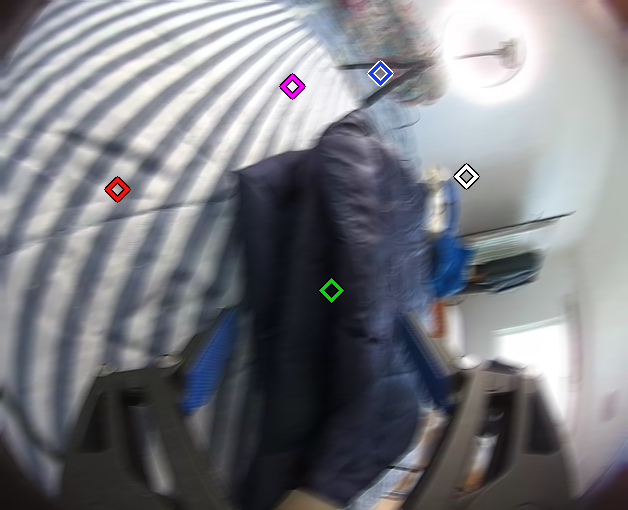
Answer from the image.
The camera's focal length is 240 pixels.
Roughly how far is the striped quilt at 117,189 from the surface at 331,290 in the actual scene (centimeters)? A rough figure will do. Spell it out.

Fourteen centimetres

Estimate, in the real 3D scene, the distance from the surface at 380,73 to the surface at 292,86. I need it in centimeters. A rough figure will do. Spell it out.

Eighty-four centimetres

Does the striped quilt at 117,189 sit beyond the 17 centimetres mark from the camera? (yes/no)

No

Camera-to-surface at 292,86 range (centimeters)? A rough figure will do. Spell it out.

Twenty-seven centimetres

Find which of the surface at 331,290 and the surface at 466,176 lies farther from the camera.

The surface at 466,176

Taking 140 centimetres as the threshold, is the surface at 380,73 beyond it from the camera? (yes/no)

No

